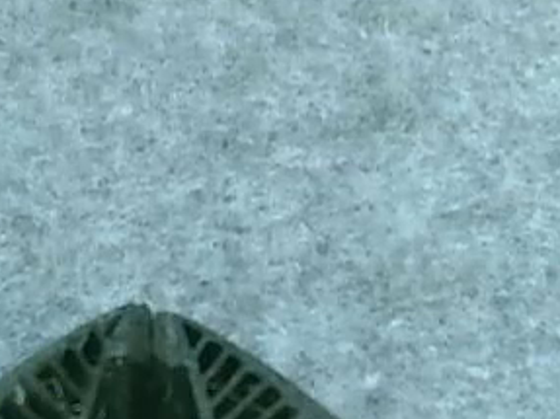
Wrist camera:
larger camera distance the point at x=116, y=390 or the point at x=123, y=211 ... The point at x=123, y=211
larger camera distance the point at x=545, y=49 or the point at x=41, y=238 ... The point at x=545, y=49
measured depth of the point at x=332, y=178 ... 17 centimetres
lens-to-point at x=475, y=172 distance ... 17 centimetres
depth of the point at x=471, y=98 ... 18 centimetres
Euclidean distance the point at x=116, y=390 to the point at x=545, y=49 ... 12 centimetres
